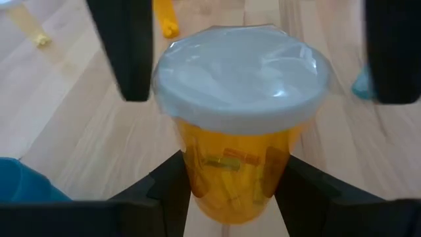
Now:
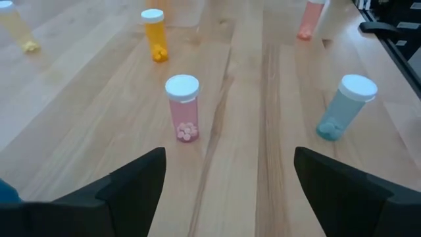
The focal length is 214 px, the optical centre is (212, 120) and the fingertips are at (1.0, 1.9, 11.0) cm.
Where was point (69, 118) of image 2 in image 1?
[87, 109]
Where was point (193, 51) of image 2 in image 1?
[205, 21]
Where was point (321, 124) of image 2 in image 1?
[357, 82]
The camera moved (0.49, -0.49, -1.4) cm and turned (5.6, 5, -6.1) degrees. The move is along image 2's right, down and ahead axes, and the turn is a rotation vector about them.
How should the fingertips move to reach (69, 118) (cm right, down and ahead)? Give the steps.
Same point in image 1: (87, 109)
Lens distortion: small
Corrected for the turn = (87, 109) rotated by (-5.6, -5, 6.1) degrees = (62, 115)
Parallax in x = 62 - 69 = -7 px, too small to triangulate
Estimated depth ~ 22.2 cm
Right of the camera ~ -15.0 cm
Down from the camera ~ -0.2 cm
From the fingertips = (right, down, depth) - fingertips = (-15.0, -0.2, 22.2) - (1.0, 1.9, 11.0) = (-16.0, -2.1, 11.2) cm
Between the fingers? no
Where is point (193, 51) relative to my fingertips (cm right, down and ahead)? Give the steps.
Same point in image 1: (205, 21)
Lens distortion: small
Corrected for the turn = (205, 21) rotated by (-5.6, -5, 6.1) degrees = (196, 44)
Parallax in y = 44 - 51 = -7 px, too small to triangulate
Estimated depth ~ 30.8 cm
Right of the camera = (x - centre x) * depth / focal length = (193 - 212) * 30.8 / 214 = -2.7 cm
Down from the camera = (y - centre y) * depth / focal length = (51 - 120) * 30.8 / 214 = -9.9 cm
From the fingertips = (right, down, depth) - fingertips = (-2.7, -9.9, 30.8) - (1.0, 1.9, 11.0) = (-3.7, -11.8, 19.8) cm
Between the fingers? no
